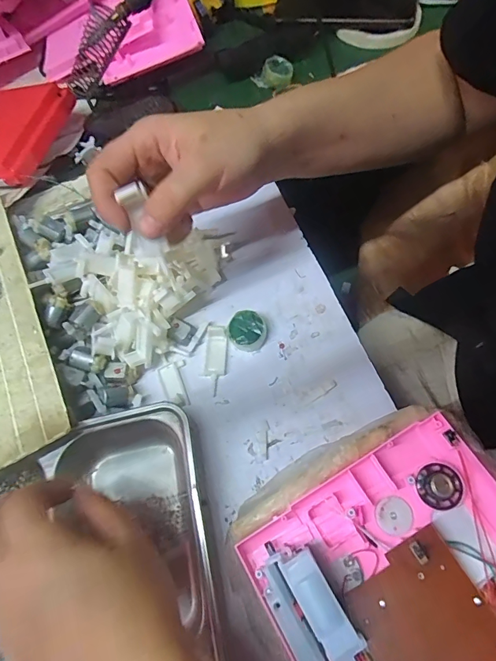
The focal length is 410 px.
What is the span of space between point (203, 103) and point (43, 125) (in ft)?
0.590

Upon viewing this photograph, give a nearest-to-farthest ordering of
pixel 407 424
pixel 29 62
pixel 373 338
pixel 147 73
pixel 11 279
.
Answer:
pixel 407 424, pixel 11 279, pixel 373 338, pixel 147 73, pixel 29 62

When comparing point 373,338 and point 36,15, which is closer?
point 373,338

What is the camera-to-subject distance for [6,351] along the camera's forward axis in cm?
33.6

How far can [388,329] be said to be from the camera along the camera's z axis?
43.7cm

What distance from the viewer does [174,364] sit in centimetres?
36.3

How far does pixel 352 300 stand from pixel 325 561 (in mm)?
935

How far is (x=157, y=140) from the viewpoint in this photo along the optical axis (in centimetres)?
25.5

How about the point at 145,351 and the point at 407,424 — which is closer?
the point at 407,424

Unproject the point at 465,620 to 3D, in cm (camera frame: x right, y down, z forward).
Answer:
(12.5, 16.8, 23.9)

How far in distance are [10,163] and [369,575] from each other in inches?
18.33

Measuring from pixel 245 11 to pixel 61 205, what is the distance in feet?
1.166

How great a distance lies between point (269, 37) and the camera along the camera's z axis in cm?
49.9

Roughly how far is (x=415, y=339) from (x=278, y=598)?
272mm

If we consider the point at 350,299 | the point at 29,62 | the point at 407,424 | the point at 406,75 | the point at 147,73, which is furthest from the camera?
the point at 350,299

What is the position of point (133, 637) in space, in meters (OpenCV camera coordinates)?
(-0.051, 0.136, 0.183)

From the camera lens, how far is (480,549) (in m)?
0.255

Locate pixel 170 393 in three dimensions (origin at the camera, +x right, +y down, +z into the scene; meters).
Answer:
(-0.066, 0.054, 0.356)

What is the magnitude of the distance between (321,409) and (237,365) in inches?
3.14

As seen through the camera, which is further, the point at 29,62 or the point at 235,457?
the point at 29,62

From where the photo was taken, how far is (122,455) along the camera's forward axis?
13.32 inches

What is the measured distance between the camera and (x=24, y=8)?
1.726 feet

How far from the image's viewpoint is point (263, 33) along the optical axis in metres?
0.497
